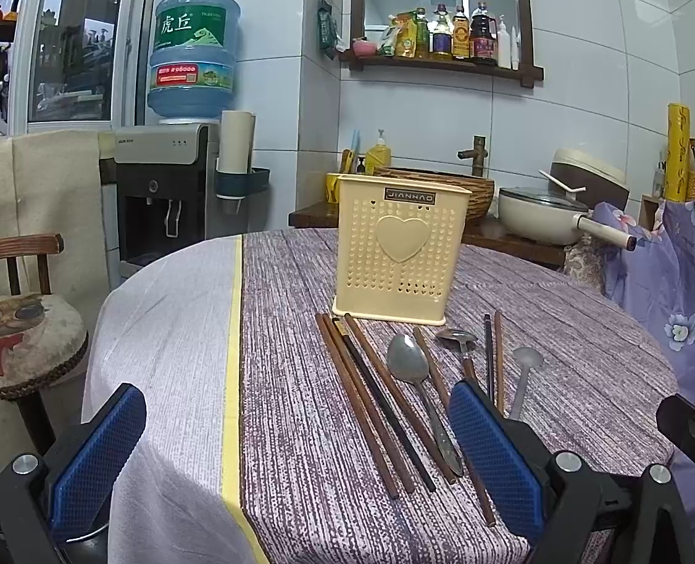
Which one's nearer, the spot at (94, 138) or the spot at (187, 481)? Answer in a sentence.

Between the spot at (94, 138) and the spot at (187, 481), the one closer to the camera is the spot at (187, 481).

How far into the scene is the spot at (423, 282), counting from the camera? Answer in a sentence.

The z-distance from the camera to the spot at (423, 282) is 0.415m.

Estimate depth: the spot at (434, 419). Answer in a sentence.

The depth of the spot at (434, 419) is 0.266m.

